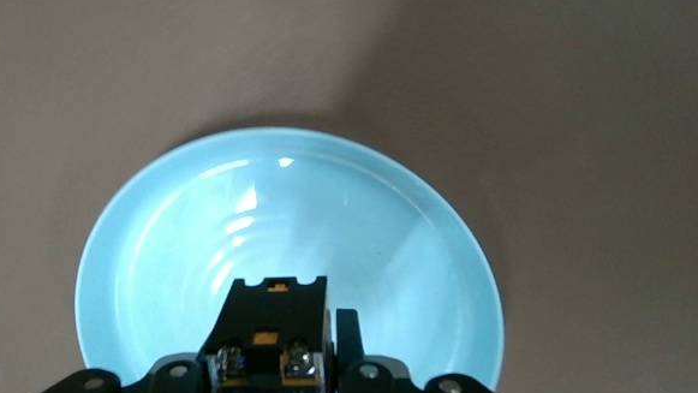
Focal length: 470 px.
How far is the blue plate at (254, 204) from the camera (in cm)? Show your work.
Real size ≈ 16.6 cm
Edges: (83, 255), (485, 259)
Size in pixels = √((485 − 83)² + (259 − 255)²) = 402 px
Depth = focal length × real size ÷ size in pixels = 470 × 16.6 ÷ 402 = 19.4 cm
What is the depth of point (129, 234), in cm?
19.8
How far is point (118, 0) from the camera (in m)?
0.185
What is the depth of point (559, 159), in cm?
18.5
